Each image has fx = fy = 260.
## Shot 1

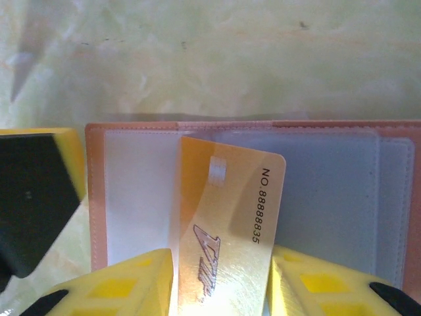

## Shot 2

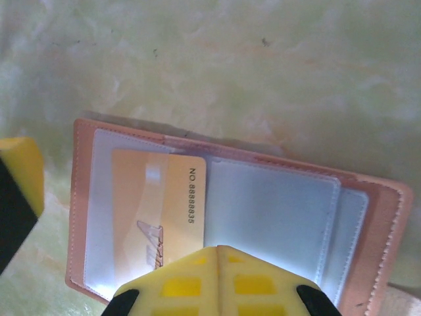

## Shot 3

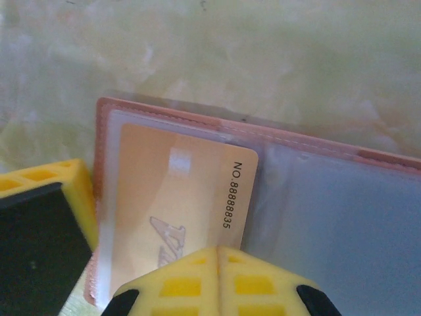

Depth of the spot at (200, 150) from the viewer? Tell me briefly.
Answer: Its depth is about 3.7 in.
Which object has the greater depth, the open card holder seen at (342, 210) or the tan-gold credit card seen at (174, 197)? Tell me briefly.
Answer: It would be the tan-gold credit card.
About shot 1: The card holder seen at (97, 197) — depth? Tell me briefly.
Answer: 5.9 in from the camera.
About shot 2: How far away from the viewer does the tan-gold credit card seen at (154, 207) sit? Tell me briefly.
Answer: It's about 5.1 in away.
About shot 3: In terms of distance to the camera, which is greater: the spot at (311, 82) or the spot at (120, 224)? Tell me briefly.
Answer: The spot at (120, 224) is further.
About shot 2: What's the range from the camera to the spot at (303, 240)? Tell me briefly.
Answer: It's about 4.3 in away.
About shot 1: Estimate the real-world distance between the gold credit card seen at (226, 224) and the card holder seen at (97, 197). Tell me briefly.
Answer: Approximately 3.7 in.
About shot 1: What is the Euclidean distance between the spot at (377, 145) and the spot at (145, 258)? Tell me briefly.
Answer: ~3.5 in
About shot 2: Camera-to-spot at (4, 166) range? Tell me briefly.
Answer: 3.8 in or so.
